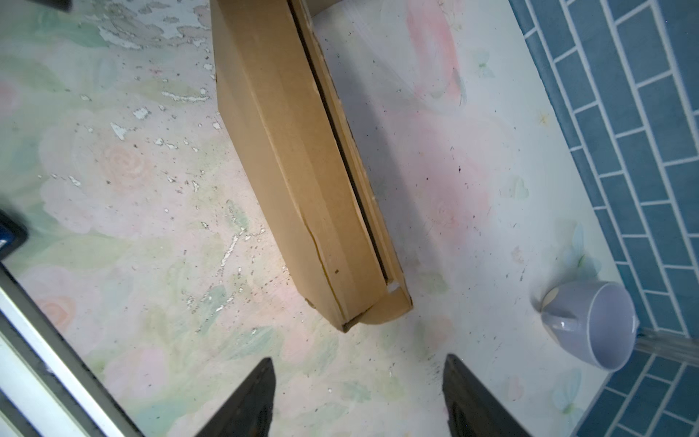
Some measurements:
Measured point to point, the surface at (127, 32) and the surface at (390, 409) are 47.6 cm apart.
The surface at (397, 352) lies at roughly 32.0 cm from the camera.
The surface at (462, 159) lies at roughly 37.1 cm from the camera.
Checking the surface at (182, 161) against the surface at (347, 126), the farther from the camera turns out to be the surface at (182, 161).
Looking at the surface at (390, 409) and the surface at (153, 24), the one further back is the surface at (390, 409).
